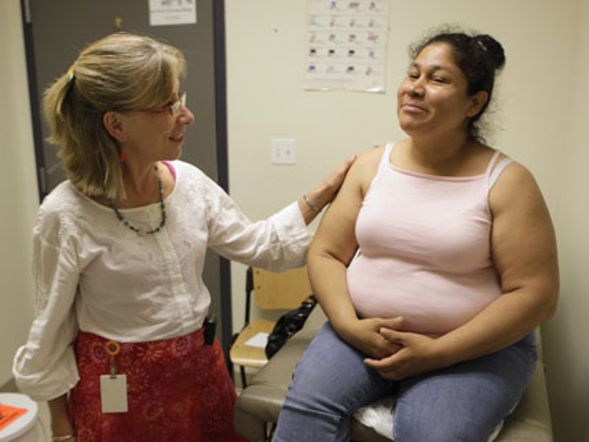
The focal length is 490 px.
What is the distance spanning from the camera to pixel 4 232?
2457 millimetres

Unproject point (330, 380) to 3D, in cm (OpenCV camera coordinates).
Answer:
(8, 35, 108)

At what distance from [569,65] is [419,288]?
4.90 feet

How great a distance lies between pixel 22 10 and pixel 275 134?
4.61 ft

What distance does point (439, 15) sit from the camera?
2.10 metres

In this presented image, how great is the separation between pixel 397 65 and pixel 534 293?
138 centimetres

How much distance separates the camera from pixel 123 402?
44.2 inches

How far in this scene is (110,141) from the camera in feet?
3.47

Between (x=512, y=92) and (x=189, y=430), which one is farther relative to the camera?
(x=512, y=92)

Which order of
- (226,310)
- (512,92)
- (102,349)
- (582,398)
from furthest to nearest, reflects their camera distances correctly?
(226,310) > (512,92) > (582,398) > (102,349)

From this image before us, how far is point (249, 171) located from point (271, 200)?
18cm

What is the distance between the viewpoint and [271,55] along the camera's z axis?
223 cm

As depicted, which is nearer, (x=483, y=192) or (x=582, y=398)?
(x=483, y=192)

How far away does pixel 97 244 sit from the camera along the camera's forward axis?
107 cm

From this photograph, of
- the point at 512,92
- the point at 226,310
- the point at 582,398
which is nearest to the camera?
the point at 582,398

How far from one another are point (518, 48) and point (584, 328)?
1161mm

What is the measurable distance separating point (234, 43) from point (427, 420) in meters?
1.85

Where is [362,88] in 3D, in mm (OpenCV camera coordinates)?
(307, -597, 2198)

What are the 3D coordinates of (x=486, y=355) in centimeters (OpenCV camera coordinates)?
(43, 30, 109)

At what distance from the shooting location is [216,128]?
7.64ft

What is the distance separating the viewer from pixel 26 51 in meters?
2.43

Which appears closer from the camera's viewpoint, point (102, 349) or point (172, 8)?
point (102, 349)

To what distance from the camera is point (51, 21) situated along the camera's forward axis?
2372 mm
